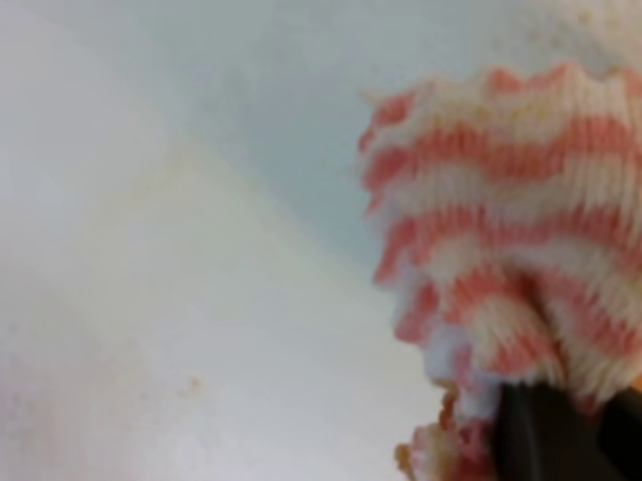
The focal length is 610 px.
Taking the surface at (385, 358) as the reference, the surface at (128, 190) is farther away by 0.032 metres.
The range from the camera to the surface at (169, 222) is 0.230 metres.
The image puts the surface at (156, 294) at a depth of 0.237 metres.
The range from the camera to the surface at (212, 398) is 0.233 metres.
